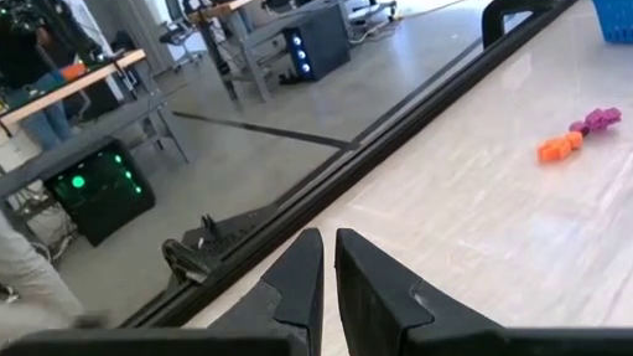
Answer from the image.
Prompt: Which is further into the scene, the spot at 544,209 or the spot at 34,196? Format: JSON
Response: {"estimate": "spot at 34,196"}

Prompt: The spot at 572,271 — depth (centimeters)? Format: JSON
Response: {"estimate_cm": 25}

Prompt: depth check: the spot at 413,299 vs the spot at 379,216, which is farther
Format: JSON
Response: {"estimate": "spot at 379,216"}

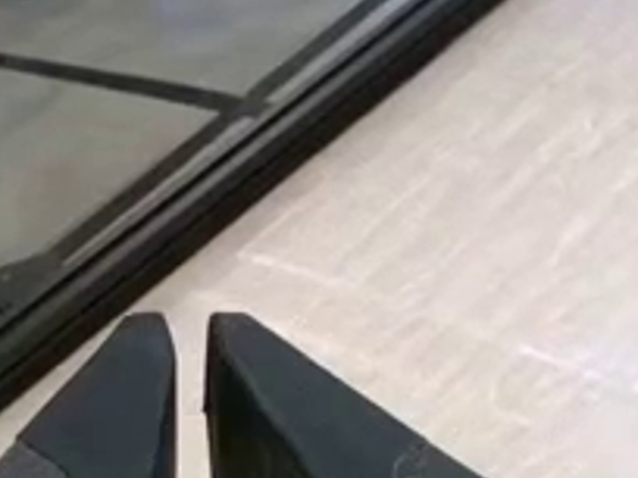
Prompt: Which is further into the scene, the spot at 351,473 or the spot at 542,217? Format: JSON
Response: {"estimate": "spot at 542,217"}

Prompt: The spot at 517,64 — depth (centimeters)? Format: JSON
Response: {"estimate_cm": 47}

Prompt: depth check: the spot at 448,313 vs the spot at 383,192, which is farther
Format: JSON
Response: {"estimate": "spot at 383,192"}

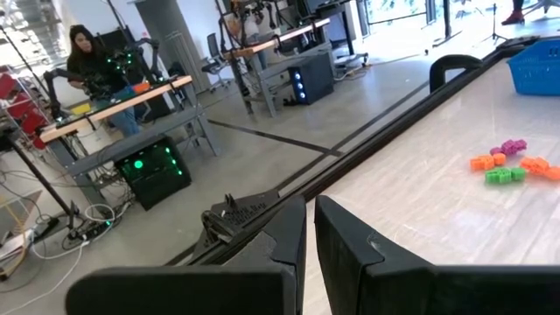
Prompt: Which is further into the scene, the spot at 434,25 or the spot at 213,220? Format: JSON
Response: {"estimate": "spot at 434,25"}

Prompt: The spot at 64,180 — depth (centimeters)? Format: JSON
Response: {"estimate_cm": 257}

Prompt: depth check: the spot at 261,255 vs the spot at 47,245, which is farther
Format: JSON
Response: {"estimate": "spot at 47,245"}

